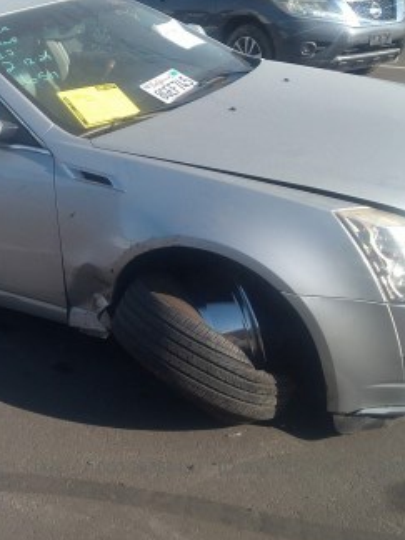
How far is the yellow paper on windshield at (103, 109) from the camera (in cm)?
346.4
